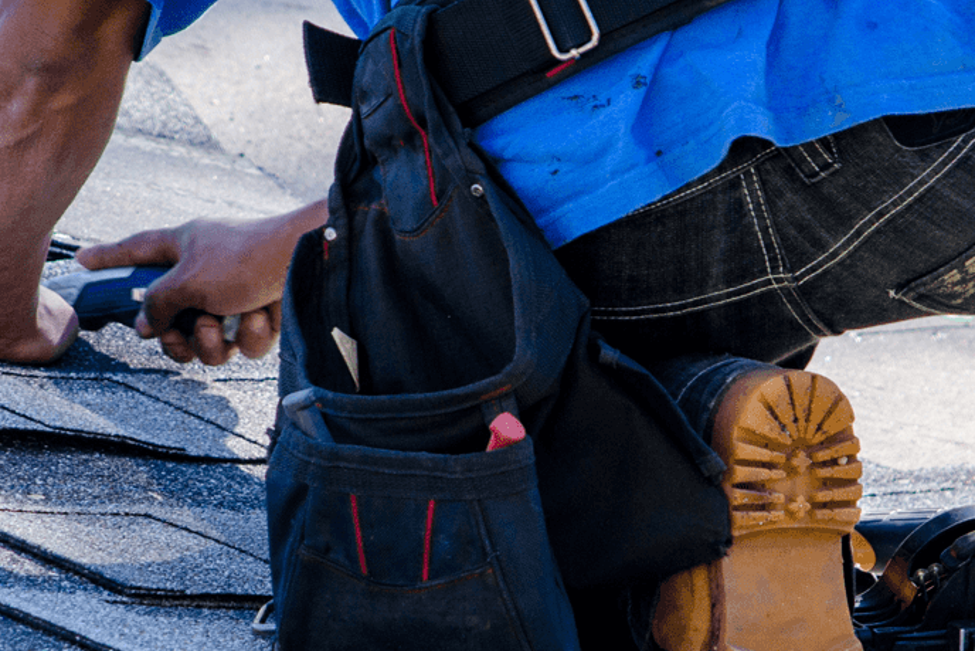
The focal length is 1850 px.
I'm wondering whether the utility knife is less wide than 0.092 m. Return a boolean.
true

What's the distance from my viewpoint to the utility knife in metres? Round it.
1.4 m

